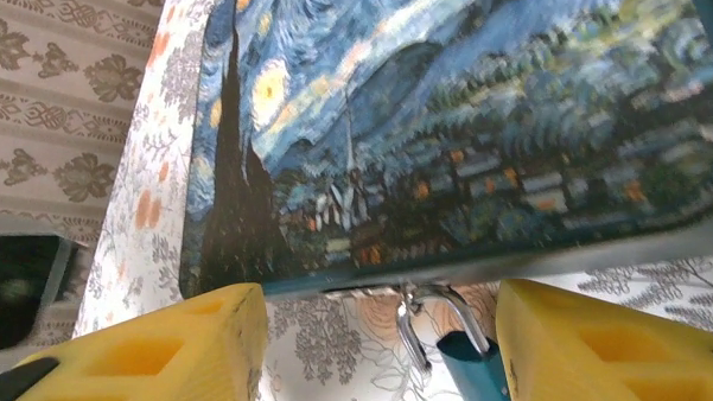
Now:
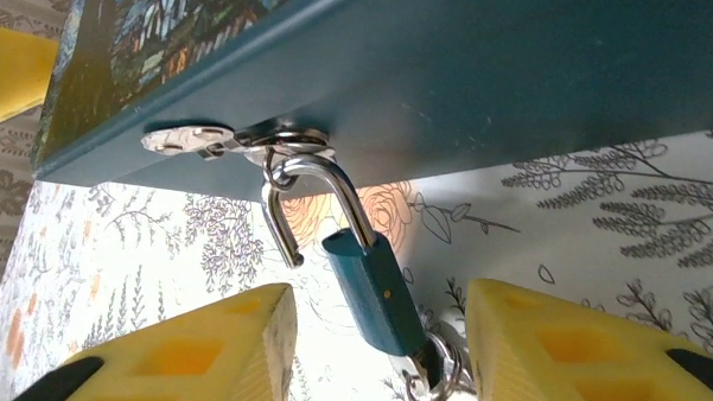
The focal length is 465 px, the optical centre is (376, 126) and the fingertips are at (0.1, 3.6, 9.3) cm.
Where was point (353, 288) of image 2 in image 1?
[474, 389]
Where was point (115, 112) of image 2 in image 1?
[301, 275]
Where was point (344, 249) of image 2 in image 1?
[462, 354]
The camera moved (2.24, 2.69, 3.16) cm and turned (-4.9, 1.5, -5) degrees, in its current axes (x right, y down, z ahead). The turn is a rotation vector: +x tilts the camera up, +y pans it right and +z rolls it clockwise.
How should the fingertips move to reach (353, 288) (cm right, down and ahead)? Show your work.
Match in image 1: (474, 389)
Lens distortion: small
Without the rotation = (474, 389) rotated by (4.9, -1.5, 5) degrees = (437, 344)
Shift in x = 437 - 353 = 84 px
Pixels from centre = 437 - 376 = 61 px
Depth = (focal length * move right - pixels from centre * move ahead) / shift = (465 * 2.24 - 61 * 3.16) / 84 = (1041.6 - 192.76) / 84 = 848.84 / 84 = 10.1 cm
Right of the camera = (x - centre x) * depth / focal length = (353 - 376) * 10.1 / 465 = -0.5 cm
Down from the camera = (y - centre y) * depth / focal length = (288 - 126) * 10.1 / 465 = 3.5 cm
Offset = (right, down, depth) - fingertips = (-0.5, 3.5, 10.1) - (0.1, 3.6, 9.3) = (-0.6, -0.1, 0.8) cm
Between the fingers? maybe
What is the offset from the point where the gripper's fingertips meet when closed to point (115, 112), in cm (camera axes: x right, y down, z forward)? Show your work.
Match in image 1: (301, 275)
Lens distortion: small
Without the rotation = (301, 275) rotated by (4.9, -1.5, 5) degrees = (280, 225)
Shift in x = 280 - 115 = 165 px
Pixels from centre = 280 - 376 = -96 px
Depth = (focal length * move right - pixels from centre * move ahead) / shift = (465 * 2.24 - (-96) * 3.16) / 165 = (1041.6 - (-303.36)) / 165 = 1344.96 / 165 = 8.2 cm
Right of the camera = (x - centre x) * depth / focal length = (115 - 376) * 8.2 / 465 = -4.6 cm
Down from the camera = (y - centre y) * depth / focal length = (112 - 126) * 8.2 / 465 = -0.2 cm
Offset = (right, down, depth) - fingertips = (-4.6, -0.2, 8.2) - (0.1, 3.6, 9.3) = (-4.7, -3.8, -1.1) cm
Between the fingers? no
